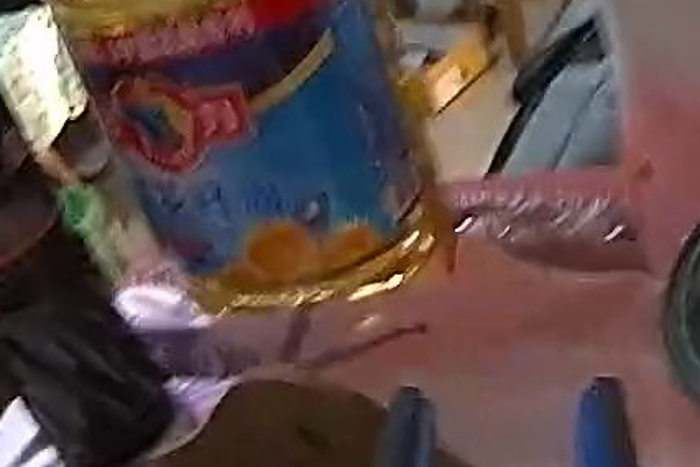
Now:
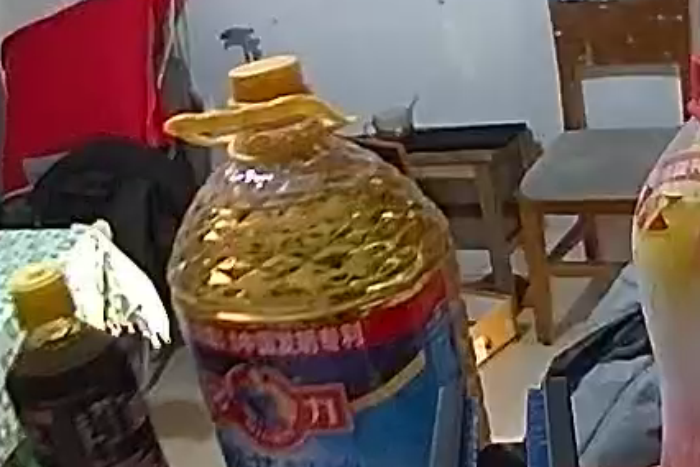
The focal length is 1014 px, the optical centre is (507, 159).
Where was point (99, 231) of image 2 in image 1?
[48, 10]
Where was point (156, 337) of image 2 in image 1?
hidden
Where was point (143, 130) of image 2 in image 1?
out of view
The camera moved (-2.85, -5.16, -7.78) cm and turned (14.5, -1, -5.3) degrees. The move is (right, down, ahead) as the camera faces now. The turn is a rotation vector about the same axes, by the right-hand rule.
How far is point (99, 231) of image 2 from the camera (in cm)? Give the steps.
Match in image 1: (48, 10)
Lens distortion: too large to triangulate
Depth ~ 201.5 cm
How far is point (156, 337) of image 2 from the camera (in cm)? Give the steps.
Match in image 1: hidden, so can't triangulate
Depth ~ 200.5 cm
